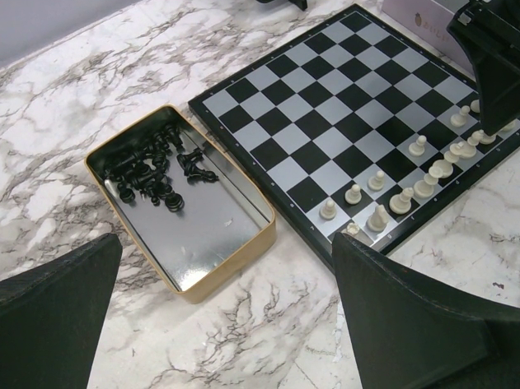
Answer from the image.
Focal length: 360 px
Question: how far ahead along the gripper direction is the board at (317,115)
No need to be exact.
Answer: 255 mm

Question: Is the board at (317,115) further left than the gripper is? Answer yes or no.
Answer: no

